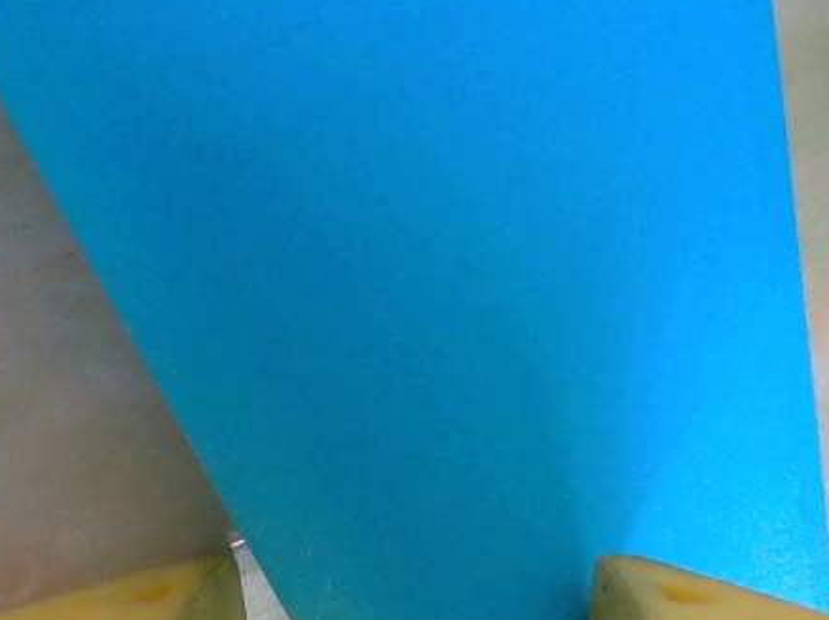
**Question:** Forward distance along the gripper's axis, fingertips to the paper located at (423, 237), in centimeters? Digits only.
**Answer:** 1.1

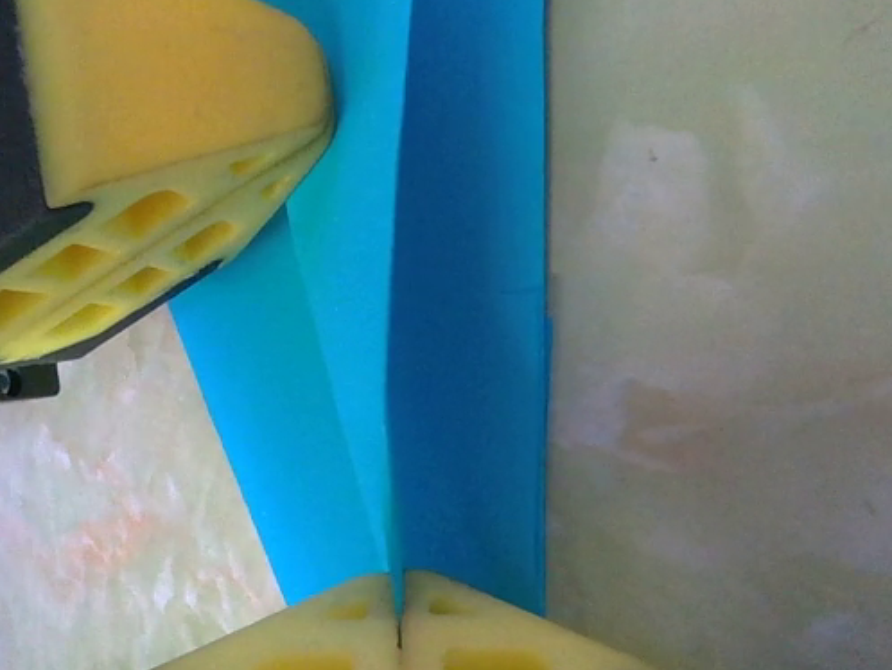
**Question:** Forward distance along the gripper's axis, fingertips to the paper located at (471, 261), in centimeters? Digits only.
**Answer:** 1.9

